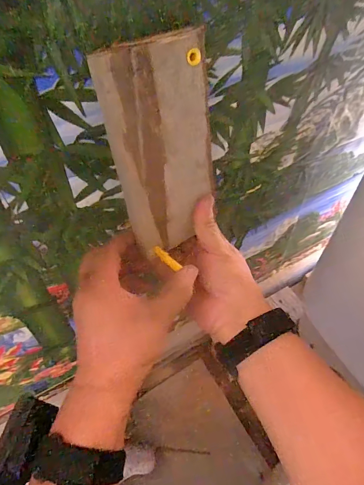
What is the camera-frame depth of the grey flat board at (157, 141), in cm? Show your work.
Edges: (136, 40), (189, 239)
Real size parallel to the image plane ≈ 17.9 cm
Size in pixels = sqrt((189 - 136)^2 + (239 - 40)^2) = 206 px
Focal length ≈ 330 px
Depth = focal length * real size / size in pixels = 330 * 17.9 / 206 = 28.7 cm
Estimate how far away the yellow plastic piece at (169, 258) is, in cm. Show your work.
Edges: (154, 248), (179, 270)
Real size parallel to the image plane ≈ 3.3 cm
Size in pixels = sqrt((179 - 154)^2 + (270 - 248)^2) = 33 px
Depth = focal length * real size / size in pixels = 330 * 3.3 / 33 = 33.0 cm
